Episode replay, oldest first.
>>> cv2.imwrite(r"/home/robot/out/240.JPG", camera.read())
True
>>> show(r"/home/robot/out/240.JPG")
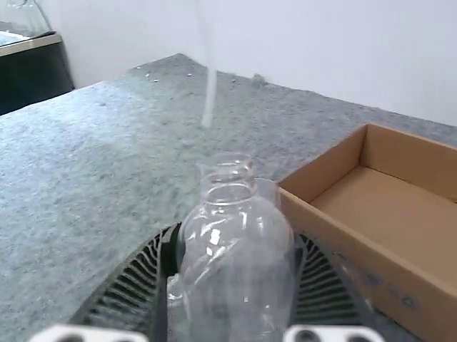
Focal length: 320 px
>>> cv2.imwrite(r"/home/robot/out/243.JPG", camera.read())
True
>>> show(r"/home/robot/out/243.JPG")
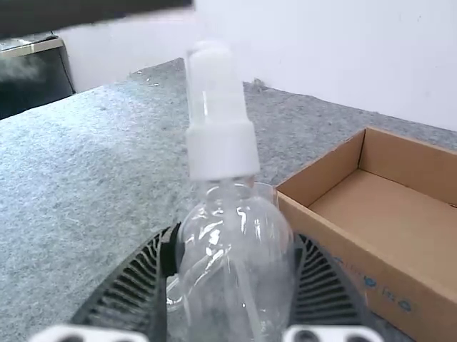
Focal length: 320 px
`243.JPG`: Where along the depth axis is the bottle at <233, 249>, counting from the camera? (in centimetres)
about 11.0 cm
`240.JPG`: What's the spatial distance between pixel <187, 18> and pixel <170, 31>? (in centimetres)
about 8.0 cm
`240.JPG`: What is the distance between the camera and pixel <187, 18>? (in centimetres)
about 75.3 cm
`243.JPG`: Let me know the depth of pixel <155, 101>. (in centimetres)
about 64.5 cm
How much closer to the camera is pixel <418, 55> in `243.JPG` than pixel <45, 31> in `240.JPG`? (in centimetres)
74.2 cm
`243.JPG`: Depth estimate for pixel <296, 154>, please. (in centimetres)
about 47.3 cm
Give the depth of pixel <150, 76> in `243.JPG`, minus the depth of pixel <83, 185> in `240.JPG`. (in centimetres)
34.6 cm
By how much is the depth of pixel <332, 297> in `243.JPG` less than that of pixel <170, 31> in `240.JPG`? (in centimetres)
72.4 cm
